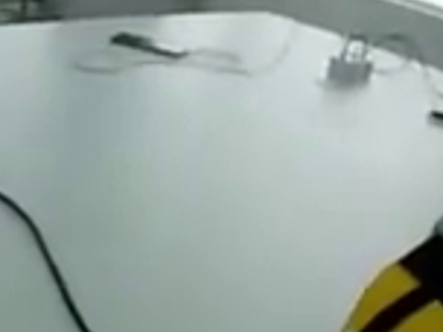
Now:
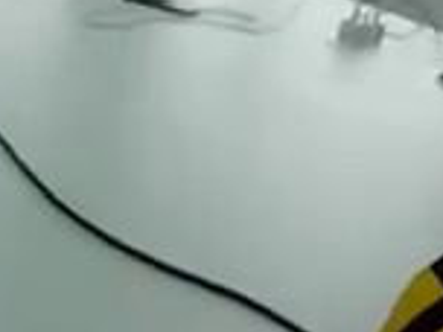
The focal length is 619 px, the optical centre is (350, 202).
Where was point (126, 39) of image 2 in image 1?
[116, 83]
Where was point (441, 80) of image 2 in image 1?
[431, 117]
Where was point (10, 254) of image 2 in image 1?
[18, 322]
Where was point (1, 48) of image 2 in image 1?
out of view
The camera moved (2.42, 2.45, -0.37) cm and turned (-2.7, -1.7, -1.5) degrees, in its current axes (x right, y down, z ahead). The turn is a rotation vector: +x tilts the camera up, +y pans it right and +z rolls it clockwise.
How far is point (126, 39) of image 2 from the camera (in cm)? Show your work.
Same point in image 1: (116, 83)
Lens distortion: too large to triangulate
Depth by eye ≈ 99.4 cm
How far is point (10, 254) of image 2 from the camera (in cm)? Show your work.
Same point in image 1: (18, 322)
Lens distortion: too large to triangulate
Depth by eye ≈ 42.9 cm
